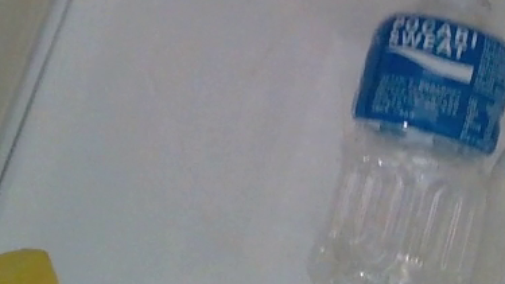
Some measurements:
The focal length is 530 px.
Prompt: In which direction and by how much should the end effector translate sideways to align with the Pocari Sweat bottle at (431, 86), in mm? No need to be exact.
Response: Right by 45 mm

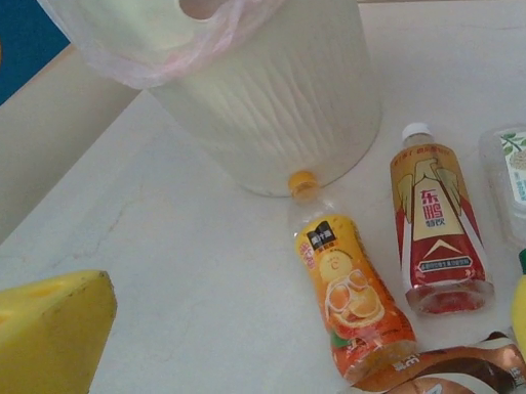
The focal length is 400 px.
Prompt: In which direction and by how much should the end effector translate sideways to align with the red-labelled bottle at (437, 225), in mm? No need to be exact.
Response: Right by 100 mm

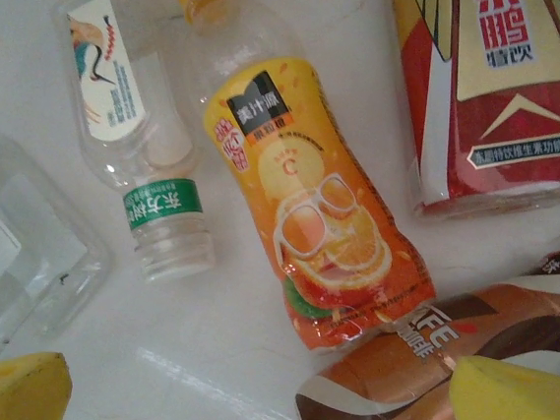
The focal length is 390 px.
Prompt: In which direction and by how much should the end effector translate sideways to align with the orange-label bottle at (315, 225), in mm? No need to be exact.
Response: Right by 23 mm

